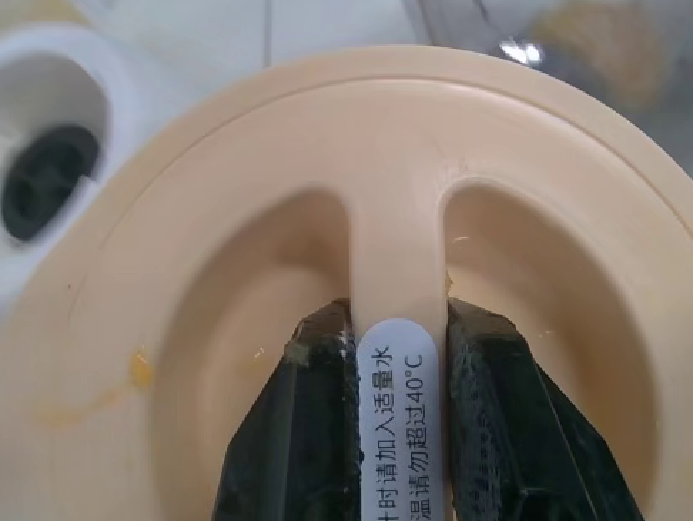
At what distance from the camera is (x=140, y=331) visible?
10.2 centimetres

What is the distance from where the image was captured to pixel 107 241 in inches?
4.26

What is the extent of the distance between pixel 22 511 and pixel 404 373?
70mm

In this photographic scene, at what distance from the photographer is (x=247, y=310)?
11.7 cm

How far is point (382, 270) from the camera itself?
9.5 cm

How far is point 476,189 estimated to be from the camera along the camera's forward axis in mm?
104

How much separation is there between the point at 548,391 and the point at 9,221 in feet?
0.615

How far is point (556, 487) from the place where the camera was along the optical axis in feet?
0.197

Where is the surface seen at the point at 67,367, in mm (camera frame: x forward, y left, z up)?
(101, 51, -20)

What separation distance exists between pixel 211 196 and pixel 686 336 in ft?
0.292

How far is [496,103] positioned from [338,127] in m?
0.031

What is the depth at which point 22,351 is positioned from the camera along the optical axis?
0.337ft

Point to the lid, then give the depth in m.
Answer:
[457, 216], 0.107 m

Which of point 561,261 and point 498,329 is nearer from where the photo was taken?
point 498,329

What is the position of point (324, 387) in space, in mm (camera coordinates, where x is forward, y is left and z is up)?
(72, 3, -16)

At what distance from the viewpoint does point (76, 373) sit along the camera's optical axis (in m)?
0.101

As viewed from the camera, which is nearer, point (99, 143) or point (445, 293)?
point (445, 293)
